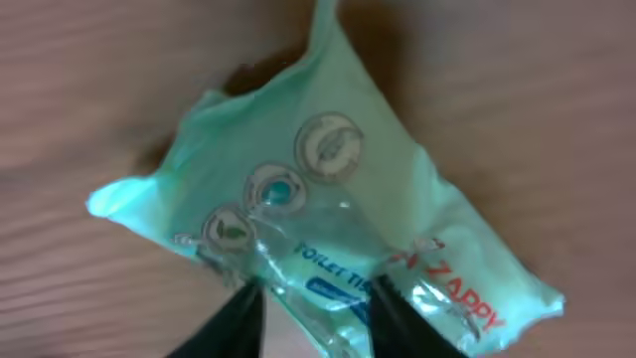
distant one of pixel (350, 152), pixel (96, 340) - pixel (96, 340)
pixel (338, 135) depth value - 3.4 in
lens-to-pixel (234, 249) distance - 3.6 in
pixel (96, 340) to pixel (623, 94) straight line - 8.5 in
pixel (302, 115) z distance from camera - 3.3 in
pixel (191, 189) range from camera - 3.6 in
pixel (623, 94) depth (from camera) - 3.7 in
